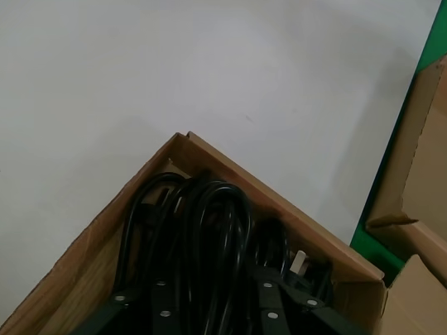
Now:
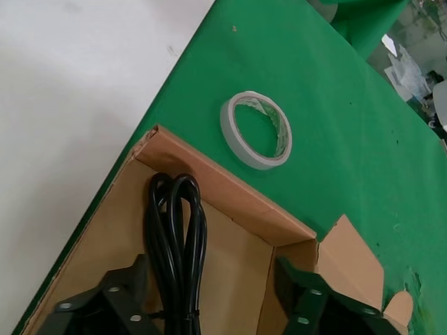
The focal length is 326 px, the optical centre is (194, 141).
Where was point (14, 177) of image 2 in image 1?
[365, 79]
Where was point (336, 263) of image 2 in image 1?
out of view
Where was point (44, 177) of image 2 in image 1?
[378, 81]
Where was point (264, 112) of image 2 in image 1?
out of view
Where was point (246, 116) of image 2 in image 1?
out of view
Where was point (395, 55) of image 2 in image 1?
out of view
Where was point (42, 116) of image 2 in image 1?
[369, 48]
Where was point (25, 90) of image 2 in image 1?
[358, 34]
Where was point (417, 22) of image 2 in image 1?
out of view
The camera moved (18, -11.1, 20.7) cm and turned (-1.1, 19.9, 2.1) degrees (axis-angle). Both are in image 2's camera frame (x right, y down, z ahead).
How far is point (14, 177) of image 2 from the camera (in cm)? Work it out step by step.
Match in image 1: (365, 79)
Lens distortion: small
With the camera's turn undone = (365, 79) rotated by (1.1, -19.9, -2.1) degrees = (237, 76)
Shift in x = 237 - 14 = 223 px
Pixels from centre = 237 - 194 = 43 px
Depth = (focal length * move right - pixels from centre * move ahead) / shift = (326 * 18 - 43 * 20.7) / 223 = (5868 - 890.1) / 223 = 4977.9 / 223 = 22.3 cm
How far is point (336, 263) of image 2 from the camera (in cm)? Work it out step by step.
Match in image 1: out of view, so can't triangulate
Depth by eye ~ 30.0 cm
